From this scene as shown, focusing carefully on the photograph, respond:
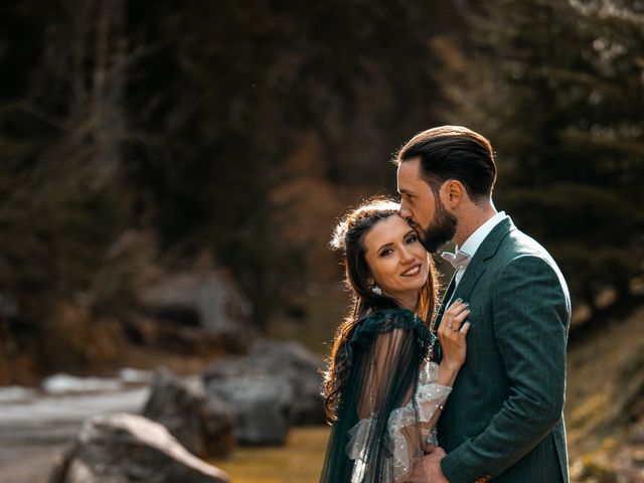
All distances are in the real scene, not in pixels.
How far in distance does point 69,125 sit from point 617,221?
32.9ft

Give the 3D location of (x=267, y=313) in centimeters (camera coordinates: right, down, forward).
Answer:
(-159, 208, 3284)

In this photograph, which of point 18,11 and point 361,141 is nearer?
point 18,11

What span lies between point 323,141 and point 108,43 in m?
25.6

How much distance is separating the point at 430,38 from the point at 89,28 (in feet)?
58.2

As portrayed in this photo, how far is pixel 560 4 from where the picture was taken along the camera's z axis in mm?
13234

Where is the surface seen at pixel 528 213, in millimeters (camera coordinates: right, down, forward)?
(2842, -380, 15602)

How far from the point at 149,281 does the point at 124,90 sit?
530 cm

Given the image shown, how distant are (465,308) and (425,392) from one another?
275 mm

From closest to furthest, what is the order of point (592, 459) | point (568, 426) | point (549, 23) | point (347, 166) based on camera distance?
1. point (592, 459)
2. point (568, 426)
3. point (549, 23)
4. point (347, 166)

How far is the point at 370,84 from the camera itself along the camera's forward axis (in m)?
45.5

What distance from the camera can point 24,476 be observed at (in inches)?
395

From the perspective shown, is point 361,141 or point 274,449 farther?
point 361,141

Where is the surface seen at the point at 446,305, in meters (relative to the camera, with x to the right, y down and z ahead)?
(0.39, 0.20, 3.55)

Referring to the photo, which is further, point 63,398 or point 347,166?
point 347,166

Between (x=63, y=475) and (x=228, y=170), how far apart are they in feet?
77.9

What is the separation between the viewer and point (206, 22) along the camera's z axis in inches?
1059

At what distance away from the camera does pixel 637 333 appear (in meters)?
14.4

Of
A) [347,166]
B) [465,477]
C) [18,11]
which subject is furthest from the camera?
[347,166]

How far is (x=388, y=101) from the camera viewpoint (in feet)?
165

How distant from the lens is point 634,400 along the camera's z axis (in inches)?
386

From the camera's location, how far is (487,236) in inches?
132

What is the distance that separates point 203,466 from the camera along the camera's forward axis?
8836 mm
